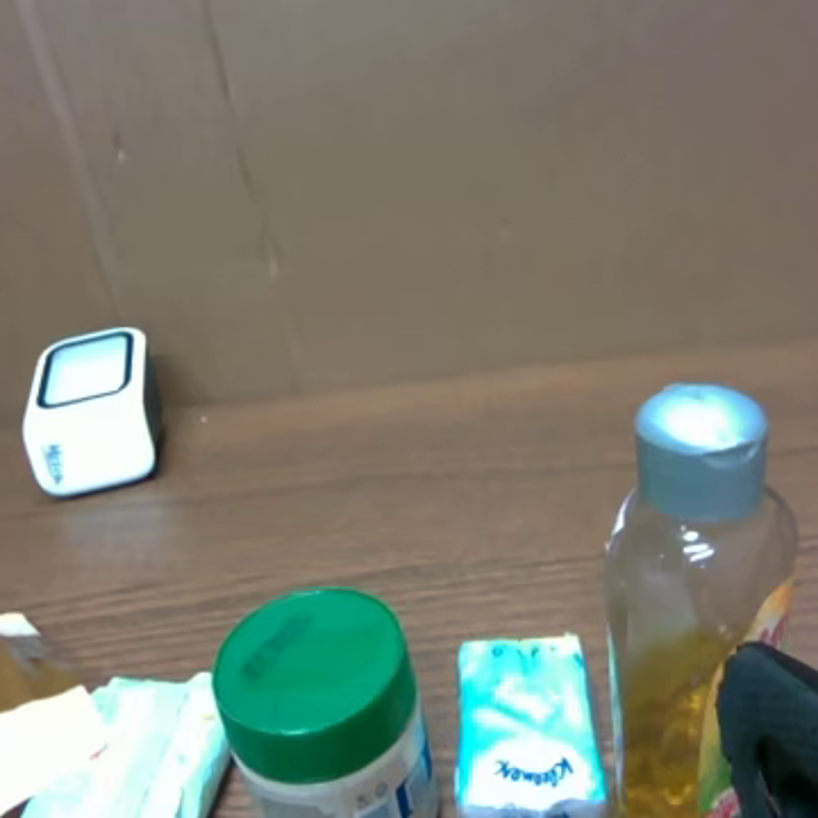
What two moves in the plane perpendicular to the gripper's axis would put the TCP in line with the jar?
Answer:
0.017 meters to the left, 0.104 meters down.
Along the approach direction, how far is the jar past the fingertips?
Answer:
0.101 meters.
